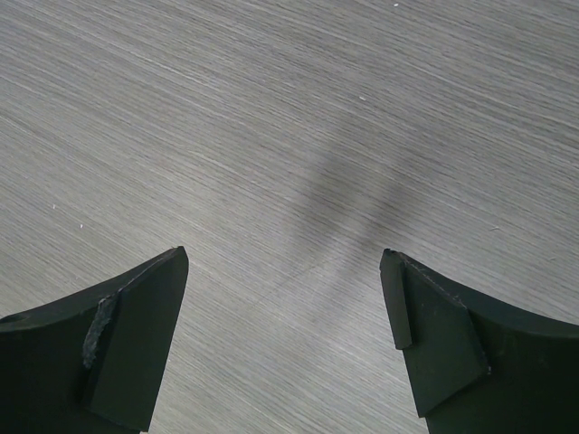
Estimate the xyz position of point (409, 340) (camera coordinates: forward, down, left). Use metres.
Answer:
(0.122, 0.043, -0.041)

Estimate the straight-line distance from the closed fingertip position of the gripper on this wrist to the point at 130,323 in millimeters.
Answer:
67

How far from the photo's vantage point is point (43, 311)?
8.1 centimetres

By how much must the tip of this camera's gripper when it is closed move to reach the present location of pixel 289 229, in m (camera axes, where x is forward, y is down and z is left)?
(0.121, -0.008, -0.001)

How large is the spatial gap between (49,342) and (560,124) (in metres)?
0.28

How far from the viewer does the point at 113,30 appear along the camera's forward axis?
29.3 centimetres

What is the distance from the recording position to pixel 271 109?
265mm

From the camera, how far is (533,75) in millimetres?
220

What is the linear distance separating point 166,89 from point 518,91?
10.03 inches

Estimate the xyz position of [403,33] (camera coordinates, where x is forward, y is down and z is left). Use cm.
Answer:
(23.8, -12.4, -7.6)

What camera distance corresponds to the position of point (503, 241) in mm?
233

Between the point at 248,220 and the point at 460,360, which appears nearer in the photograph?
the point at 460,360

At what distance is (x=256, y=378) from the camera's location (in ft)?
0.95

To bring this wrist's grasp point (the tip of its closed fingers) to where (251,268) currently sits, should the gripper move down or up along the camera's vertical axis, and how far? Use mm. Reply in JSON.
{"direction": "down", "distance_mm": 23}

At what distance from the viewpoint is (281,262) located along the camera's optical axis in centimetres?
27.4

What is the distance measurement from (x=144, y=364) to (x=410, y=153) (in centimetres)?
20.6

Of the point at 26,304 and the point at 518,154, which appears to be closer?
the point at 518,154

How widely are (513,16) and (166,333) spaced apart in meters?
0.27

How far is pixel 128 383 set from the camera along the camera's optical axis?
0.323ft

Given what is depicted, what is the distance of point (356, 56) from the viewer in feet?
0.81

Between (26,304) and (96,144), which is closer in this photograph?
(96,144)

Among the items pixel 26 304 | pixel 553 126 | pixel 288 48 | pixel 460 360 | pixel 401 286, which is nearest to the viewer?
pixel 460 360

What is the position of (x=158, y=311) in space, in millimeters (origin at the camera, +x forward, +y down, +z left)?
(119, 32, 44)

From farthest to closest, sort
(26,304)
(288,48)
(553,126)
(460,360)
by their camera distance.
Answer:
(26,304) → (288,48) → (553,126) → (460,360)

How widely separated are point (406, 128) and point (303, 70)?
8.5 centimetres

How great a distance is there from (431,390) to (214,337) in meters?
0.23

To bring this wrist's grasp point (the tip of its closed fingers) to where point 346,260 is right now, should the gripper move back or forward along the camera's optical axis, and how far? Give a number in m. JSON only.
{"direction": "forward", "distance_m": 0.112}
